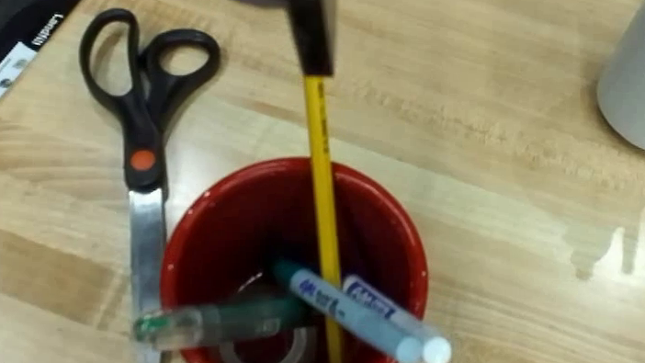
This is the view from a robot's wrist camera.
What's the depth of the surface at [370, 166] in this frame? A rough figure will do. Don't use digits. Thirty-four centimetres
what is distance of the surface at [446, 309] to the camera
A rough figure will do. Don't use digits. Thirty-one centimetres
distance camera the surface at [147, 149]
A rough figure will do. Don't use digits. Thirty-four centimetres
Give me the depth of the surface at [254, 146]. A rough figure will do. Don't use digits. Thirty-five centimetres
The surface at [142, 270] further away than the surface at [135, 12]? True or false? False
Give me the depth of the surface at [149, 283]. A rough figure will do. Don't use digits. Thirty-one centimetres
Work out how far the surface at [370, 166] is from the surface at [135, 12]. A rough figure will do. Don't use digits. Sixteen centimetres
